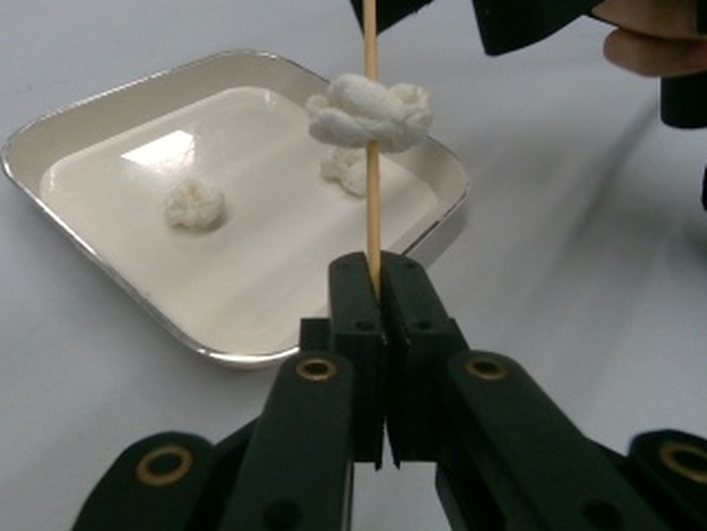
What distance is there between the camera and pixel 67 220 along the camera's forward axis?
0.582 ft

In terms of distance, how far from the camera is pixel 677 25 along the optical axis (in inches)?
7.11

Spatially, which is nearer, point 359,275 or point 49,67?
point 359,275

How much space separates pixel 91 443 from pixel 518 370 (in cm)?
11.9

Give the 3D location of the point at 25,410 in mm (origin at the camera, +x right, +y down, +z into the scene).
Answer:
(-95, 42, 132)

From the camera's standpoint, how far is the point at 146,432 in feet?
0.442

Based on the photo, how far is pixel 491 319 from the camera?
7.41 inches

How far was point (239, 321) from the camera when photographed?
0.536 feet

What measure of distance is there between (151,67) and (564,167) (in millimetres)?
237

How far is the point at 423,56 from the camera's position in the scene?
332 mm

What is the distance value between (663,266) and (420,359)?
0.200m

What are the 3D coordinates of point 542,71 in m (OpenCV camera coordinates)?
(0.134, -0.138, 0.350)

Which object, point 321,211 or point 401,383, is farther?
point 321,211

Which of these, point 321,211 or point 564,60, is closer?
point 321,211

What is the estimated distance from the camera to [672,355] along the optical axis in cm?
19.4

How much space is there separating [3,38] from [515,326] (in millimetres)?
307

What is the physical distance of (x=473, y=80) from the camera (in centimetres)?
32.1
